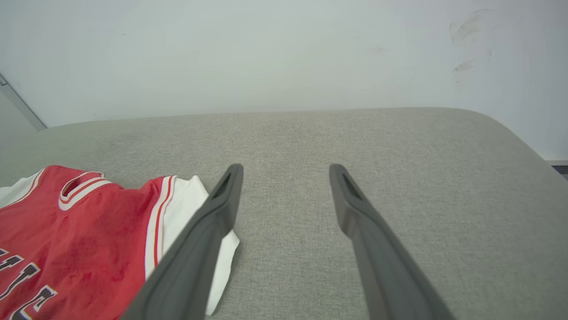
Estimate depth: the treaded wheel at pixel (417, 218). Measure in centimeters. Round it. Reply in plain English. I don't see the treaded wheel anywhere in the frame.
Could you estimate how far the garment at pixel (84, 231) is from the camera? Measure in centimeters. Round it. Reply in plain English. Measured from the camera, the garment at pixel (84, 231) is 20 centimetres away.
Tell me the distance between the spot at (431, 167) and the spot at (117, 62). Measure in centimeters. Round it. Reply in plain English. Measured point to point, the spot at (431, 167) and the spot at (117, 62) are 79 centimetres apart.
